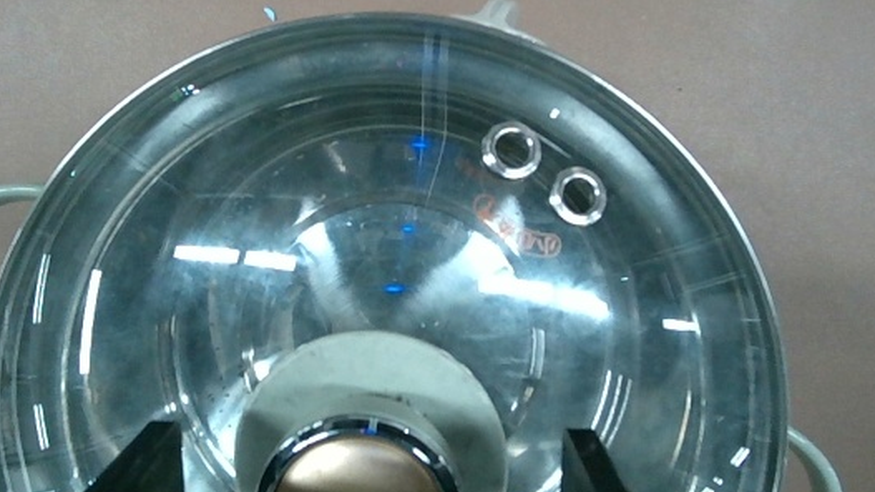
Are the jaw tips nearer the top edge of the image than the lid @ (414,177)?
no
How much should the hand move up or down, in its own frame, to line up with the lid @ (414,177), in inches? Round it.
3 up
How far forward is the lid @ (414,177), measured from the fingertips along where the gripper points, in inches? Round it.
2
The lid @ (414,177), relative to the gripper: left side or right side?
right
